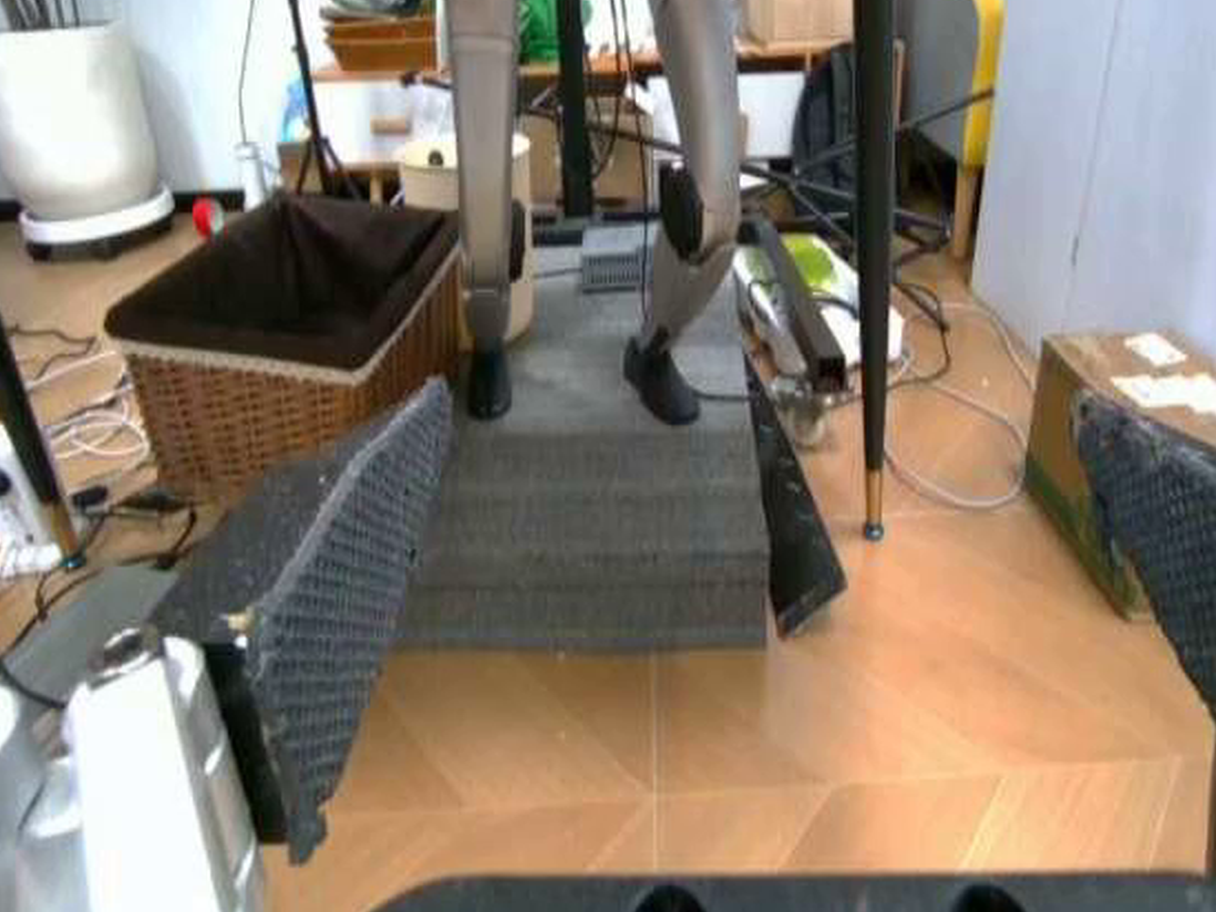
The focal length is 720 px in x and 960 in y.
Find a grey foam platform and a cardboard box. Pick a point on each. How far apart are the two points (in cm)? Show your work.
Grey foam platform: pixel (592, 523), depth ≈ 98.5 cm
Cardboard box: pixel (1155, 372), depth ≈ 104.8 cm
Offset in the image plane ≈ 84.0 cm
Depth offset = 104.8 - 98.5 = 6.3 cm
Distance = sqrt(offset in the image plane^2 + depth offset^2) = sqrt(84.0^2 + 6.3^2) = 84.2 cm
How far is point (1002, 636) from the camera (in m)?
0.969
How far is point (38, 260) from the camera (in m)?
2.233
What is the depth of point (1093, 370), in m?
1.062
